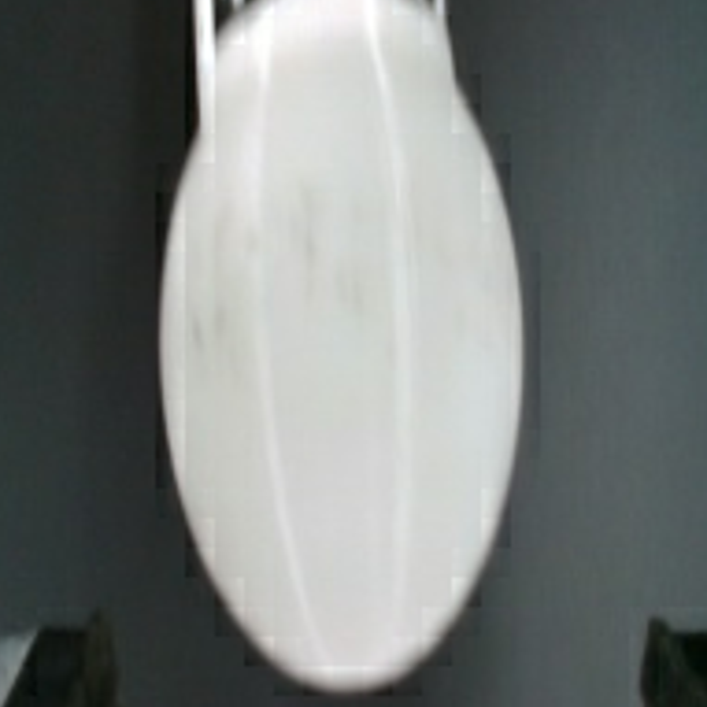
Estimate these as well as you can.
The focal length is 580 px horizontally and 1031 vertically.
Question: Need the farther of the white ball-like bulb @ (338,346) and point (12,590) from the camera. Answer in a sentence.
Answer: Comparing the white ball-like bulb @ (338,346) with point (12,590), the object at greater depth is point (12,590).

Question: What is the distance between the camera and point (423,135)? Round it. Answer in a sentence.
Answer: Point (423,135) is at a depth of 8 cm.

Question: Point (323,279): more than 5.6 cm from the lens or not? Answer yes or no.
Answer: Yes

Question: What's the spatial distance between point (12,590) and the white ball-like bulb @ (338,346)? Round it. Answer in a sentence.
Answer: Measured point to point, point (12,590) and the white ball-like bulb @ (338,346) are 9 cm apart.

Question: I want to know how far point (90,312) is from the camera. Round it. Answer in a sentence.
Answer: Point (90,312) lies at roughly 13 cm from the camera.

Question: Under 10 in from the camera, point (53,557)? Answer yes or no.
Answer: Yes

